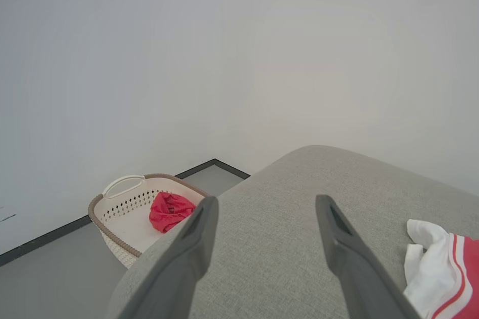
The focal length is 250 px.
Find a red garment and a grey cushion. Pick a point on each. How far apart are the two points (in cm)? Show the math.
Red garment: pixel (171, 208), depth ≈ 68.8 cm
Grey cushion: pixel (267, 305), depth ≈ 23.0 cm
Gap in the image plane ≈ 27.9 cm
Depth gap = 68.8 − 23.0 = 45.8 cm
Straight-line distance = √(gap in the image plane² + depth gap²) = √(27.9² + 45.8²) = 53.6 cm
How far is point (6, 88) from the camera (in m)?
0.482
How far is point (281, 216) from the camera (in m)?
0.331
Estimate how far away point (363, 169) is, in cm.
47.4
